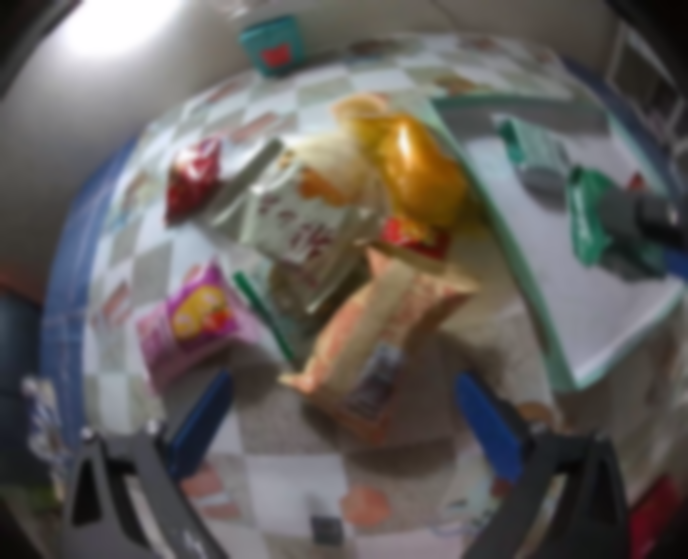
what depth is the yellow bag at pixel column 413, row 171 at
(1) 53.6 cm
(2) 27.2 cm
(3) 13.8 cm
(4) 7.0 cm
3
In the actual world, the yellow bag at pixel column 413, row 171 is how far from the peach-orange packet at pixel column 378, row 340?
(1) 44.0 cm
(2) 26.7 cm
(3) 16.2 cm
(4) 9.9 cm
4
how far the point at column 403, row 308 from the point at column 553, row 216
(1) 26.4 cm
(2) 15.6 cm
2
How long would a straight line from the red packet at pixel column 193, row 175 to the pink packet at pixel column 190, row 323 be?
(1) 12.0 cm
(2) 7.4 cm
1
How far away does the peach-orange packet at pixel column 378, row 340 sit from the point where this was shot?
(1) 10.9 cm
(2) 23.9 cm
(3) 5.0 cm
1
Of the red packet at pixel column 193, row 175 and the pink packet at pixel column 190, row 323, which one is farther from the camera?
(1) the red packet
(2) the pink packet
1
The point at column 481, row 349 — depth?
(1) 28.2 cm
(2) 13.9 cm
2
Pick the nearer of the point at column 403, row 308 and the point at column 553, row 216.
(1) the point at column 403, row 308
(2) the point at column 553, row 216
1
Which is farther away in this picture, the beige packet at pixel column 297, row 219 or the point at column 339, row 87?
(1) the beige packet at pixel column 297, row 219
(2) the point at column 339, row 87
2
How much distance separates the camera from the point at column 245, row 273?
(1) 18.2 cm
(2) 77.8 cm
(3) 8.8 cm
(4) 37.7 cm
1
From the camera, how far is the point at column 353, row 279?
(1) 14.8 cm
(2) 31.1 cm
1
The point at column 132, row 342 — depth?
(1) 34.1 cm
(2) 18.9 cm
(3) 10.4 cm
2
